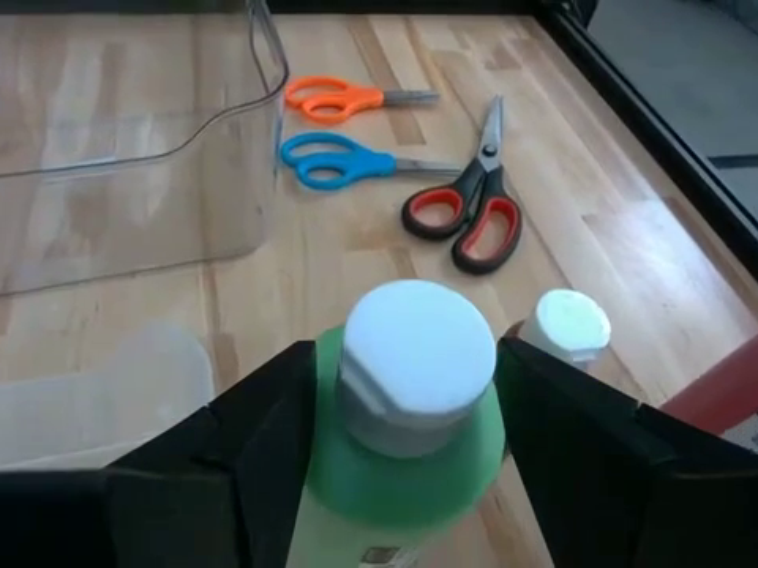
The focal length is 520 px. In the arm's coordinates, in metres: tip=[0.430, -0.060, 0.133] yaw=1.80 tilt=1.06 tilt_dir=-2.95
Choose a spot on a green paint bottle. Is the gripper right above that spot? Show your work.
Green paint bottle: at (409, 464)
Spot straight below the gripper: (418, 370)
Error right in the image ~ -0.002 m
Error up in the image ~ -0.019 m
Image right, in the arm's axes = (cos(yaw), sin(yaw)) = (cos(1.80), sin(1.80)) = (-0.227, 0.974)
Image up, in the arm's axes = (-sin(yaw), cos(yaw)) = (-0.974, -0.227)
Move = error right * image right + error up * image up = -0.002 * (-0.227, 0.974) + (-0.019) * (-0.974, -0.227) = (0.019, 0.002) m
New position = tip + move = (0.430, -0.060) + (0.019, 0.002) = (0.449, -0.058) m
Distance to move = sqrt(0.019**2 + 0.002**2) = 0.019 m
Lined up (within 0.02 m)? 0.019 < 0.02, so yes
